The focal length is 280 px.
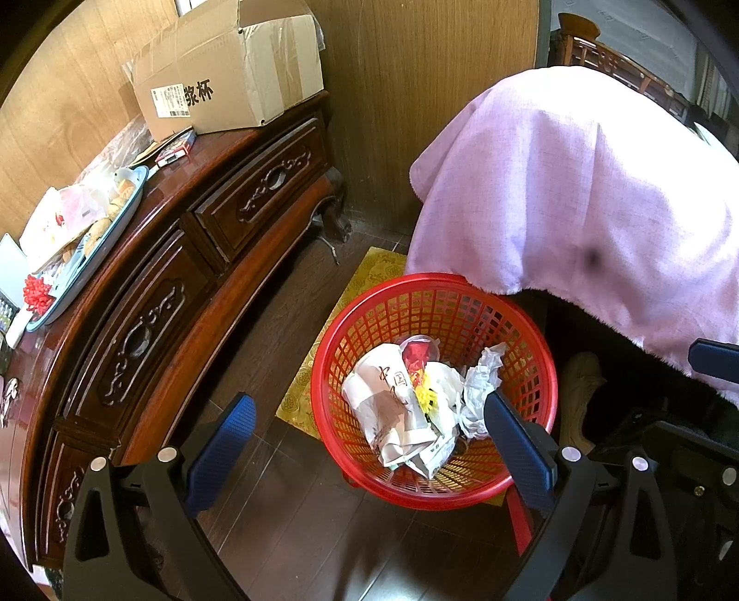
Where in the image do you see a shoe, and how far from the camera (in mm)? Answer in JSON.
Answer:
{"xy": [578, 392], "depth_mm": 418}

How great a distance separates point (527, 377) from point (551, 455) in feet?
0.67

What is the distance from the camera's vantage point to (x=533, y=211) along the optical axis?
0.602ft

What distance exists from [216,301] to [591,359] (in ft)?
2.37

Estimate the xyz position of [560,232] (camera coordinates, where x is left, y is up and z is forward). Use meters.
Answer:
(-0.145, 0.063, 0.177)

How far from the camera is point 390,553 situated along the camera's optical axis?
41.7cm

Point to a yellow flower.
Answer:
(424, 395)

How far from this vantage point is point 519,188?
0.18 m

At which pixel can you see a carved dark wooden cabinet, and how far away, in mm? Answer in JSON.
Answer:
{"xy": [257, 186], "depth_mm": 410}

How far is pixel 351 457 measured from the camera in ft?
0.63

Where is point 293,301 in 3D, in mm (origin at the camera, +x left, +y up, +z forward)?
(196, 34, 693)

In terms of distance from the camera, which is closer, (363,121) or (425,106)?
(425,106)

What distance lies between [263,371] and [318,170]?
1.503ft

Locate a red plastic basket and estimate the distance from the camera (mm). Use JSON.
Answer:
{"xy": [435, 279], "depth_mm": 267}

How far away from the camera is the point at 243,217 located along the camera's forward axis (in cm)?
41.0

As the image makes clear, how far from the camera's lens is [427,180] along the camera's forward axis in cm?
29.3

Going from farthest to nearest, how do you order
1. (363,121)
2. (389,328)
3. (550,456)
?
(363,121), (389,328), (550,456)

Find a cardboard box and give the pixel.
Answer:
(230, 70)

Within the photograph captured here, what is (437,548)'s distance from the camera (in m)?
0.41

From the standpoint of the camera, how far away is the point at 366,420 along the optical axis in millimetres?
244

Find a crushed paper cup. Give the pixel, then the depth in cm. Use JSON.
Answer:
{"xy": [383, 392], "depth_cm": 23.1}

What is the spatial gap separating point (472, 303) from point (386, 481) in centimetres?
18.1

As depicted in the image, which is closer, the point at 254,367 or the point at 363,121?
the point at 363,121
